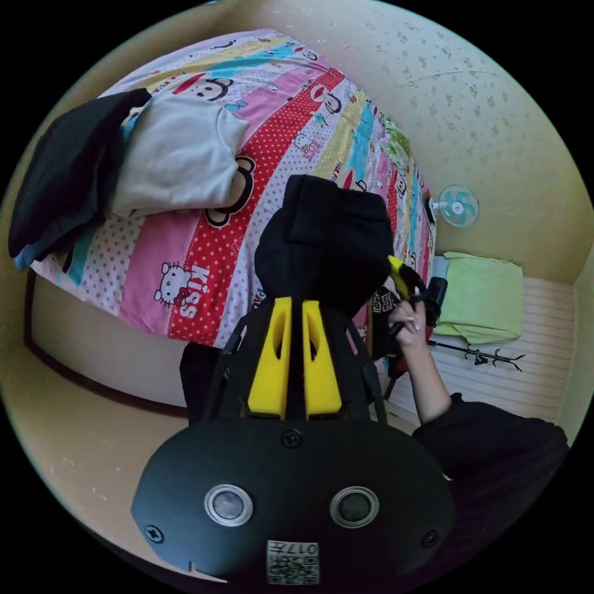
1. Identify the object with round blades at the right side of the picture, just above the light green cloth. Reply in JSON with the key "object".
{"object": "fan"}
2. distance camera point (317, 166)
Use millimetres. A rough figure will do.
455 mm
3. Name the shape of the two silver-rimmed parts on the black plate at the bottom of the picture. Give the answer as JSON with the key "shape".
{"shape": "circular"}
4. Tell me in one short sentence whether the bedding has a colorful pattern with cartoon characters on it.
Yes, the bedding has a colorful pattern with cartoon characters.
